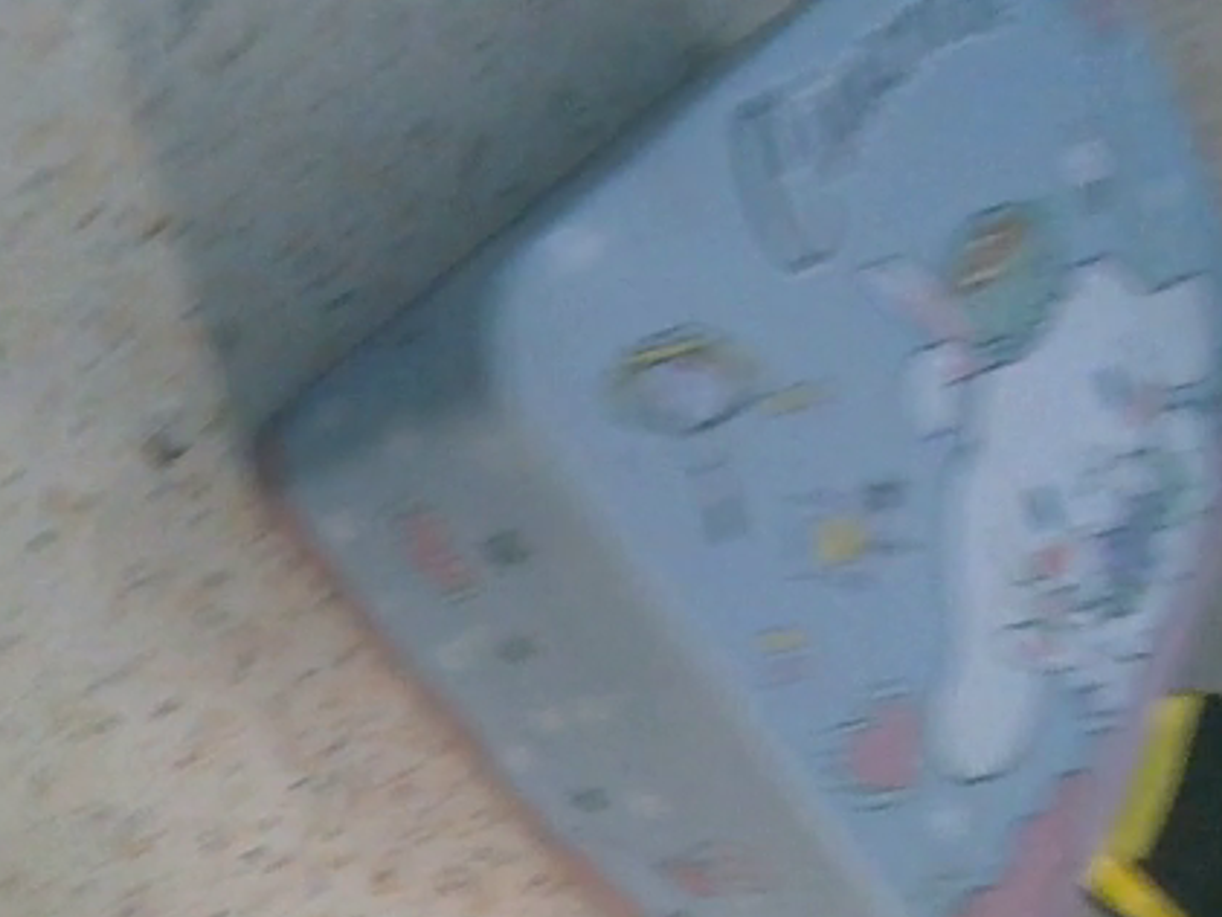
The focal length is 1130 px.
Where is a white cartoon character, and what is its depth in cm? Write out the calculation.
Pixel: (1060, 375)
Edge pixels: (1028, 206), (1100, 727)
Apparent size = sqrt((1100 - 1028)^2 + (727 - 206)^2) = 526 px
Real size: about 8.6 cm
Depth = focal length * real size / apparent size = 1130 * 8.6 / 526 = 18.5 cm
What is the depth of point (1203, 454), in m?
0.212
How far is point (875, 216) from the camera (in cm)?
16.1
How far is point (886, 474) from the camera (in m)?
0.156
